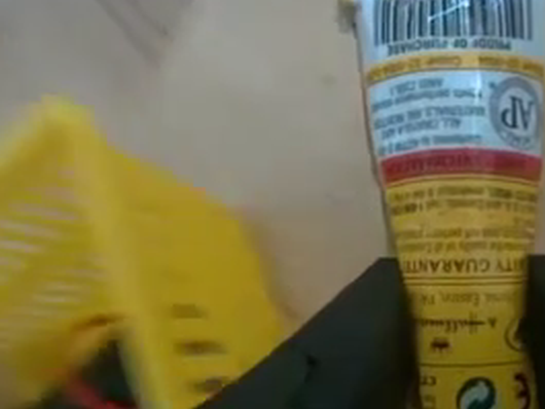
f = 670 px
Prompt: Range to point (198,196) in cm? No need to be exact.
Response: 16 cm.

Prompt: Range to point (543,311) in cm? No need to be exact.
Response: 9 cm.

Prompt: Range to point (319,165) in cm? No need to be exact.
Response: 16 cm.

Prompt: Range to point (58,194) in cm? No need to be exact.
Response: 15 cm.

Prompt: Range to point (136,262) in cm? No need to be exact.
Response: 12 cm.

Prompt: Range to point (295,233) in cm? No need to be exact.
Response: 17 cm.

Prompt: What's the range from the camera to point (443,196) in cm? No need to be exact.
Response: 9 cm.

